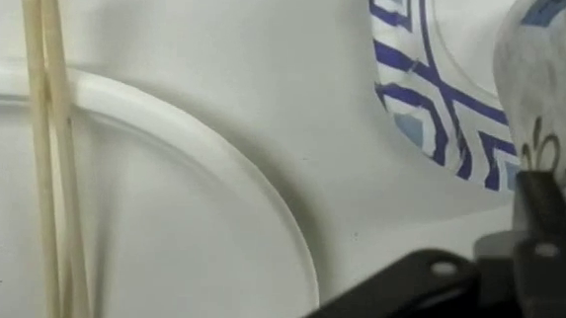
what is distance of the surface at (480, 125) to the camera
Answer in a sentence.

It's roughly 268 mm from the lens.

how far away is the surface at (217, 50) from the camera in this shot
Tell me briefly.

Estimated at 276 mm.

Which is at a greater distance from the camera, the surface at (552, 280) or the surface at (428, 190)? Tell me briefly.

The surface at (428, 190), I'd say.

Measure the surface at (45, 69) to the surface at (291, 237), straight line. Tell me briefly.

Best guess: 109 mm.

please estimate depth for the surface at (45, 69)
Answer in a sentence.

I'd estimate 271 mm.

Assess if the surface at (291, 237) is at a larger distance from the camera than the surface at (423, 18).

yes

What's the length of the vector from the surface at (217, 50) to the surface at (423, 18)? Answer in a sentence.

The distance is about 77 mm.

